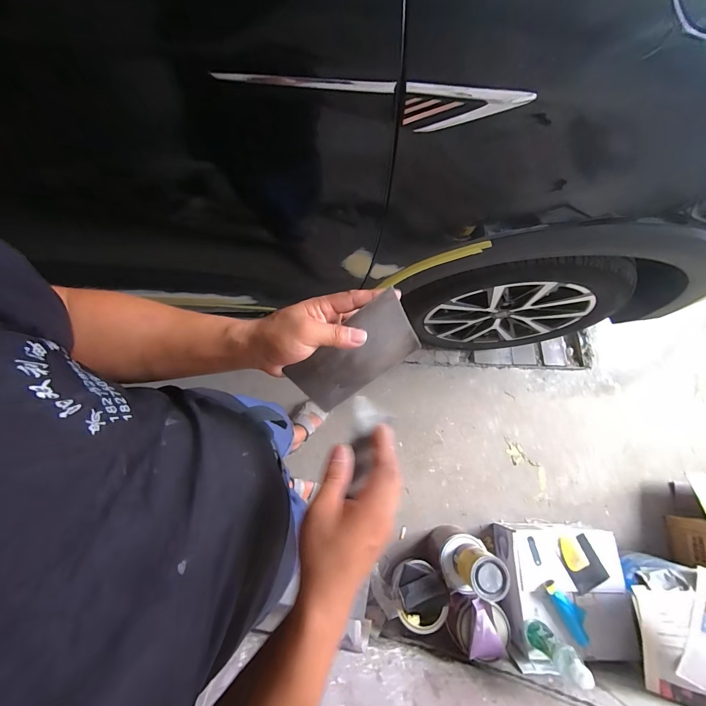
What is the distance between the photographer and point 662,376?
59.23 inches

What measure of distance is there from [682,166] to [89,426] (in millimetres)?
1044

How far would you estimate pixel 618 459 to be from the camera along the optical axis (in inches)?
51.63

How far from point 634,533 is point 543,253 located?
1273mm

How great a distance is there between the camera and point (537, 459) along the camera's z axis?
1297mm

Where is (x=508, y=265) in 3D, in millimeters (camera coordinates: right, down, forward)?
(355, -200, 740)

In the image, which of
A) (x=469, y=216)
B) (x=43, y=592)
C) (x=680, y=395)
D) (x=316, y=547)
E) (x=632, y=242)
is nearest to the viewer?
(x=43, y=592)

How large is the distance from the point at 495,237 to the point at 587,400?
1099mm

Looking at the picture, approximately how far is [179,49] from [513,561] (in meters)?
1.47

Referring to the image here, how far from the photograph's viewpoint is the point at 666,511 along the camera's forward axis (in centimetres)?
125.2

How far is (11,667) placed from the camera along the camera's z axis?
0.13 m

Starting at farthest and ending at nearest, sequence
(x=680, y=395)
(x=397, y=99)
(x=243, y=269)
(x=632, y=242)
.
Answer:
(x=680, y=395)
(x=243, y=269)
(x=632, y=242)
(x=397, y=99)

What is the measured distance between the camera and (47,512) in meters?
0.16

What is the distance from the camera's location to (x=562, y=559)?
1044 millimetres

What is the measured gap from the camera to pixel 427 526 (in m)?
1.20

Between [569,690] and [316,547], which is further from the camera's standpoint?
[569,690]

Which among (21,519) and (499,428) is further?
(499,428)

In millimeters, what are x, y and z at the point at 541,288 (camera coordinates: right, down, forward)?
(527, -180, 905)

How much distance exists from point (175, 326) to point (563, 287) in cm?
95.9

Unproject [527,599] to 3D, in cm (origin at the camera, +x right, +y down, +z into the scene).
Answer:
(54.8, 77.3, 101.7)

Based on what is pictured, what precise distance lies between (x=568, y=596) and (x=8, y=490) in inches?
54.74

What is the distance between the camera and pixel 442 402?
4.451 ft

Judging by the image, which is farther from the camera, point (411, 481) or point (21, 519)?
point (411, 481)
